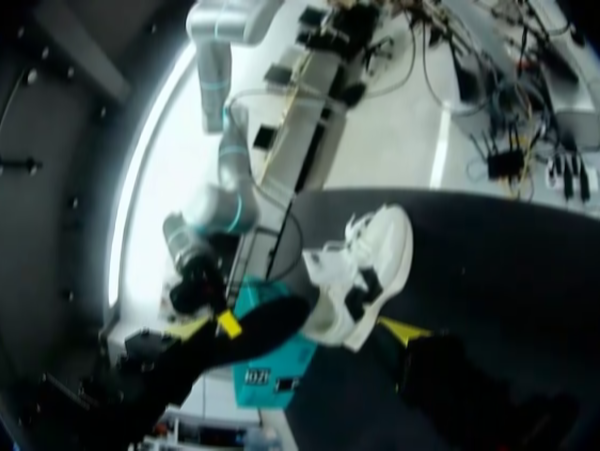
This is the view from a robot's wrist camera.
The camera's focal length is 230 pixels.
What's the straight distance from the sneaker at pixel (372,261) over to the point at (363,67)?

around 337.9cm

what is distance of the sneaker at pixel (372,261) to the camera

around 35.2cm

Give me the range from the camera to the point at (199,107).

around 273.9cm

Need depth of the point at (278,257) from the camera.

around 103.0cm

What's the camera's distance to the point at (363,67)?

around 261.8cm

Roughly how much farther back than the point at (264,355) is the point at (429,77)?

around 105.4cm

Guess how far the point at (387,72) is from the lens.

around 201.2cm

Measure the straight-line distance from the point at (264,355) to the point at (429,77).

around 212.9cm

